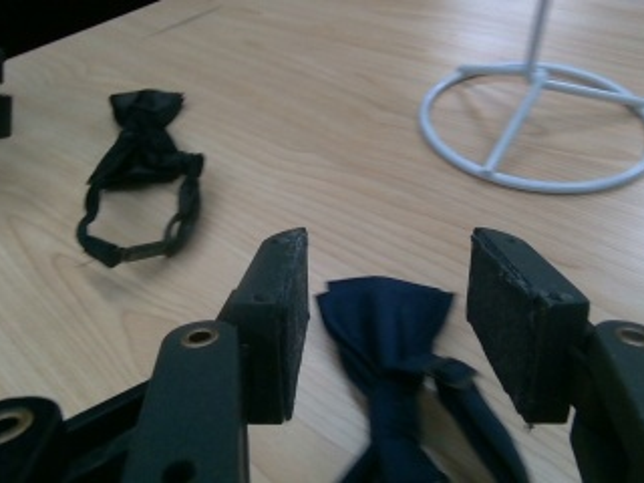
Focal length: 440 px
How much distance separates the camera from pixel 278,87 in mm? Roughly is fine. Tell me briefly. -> Approximately 315 millimeters.
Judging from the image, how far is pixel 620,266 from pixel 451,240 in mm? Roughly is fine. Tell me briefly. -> roughly 72 millimeters
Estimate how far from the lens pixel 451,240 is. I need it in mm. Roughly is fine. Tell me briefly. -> Roughly 198 millimeters.
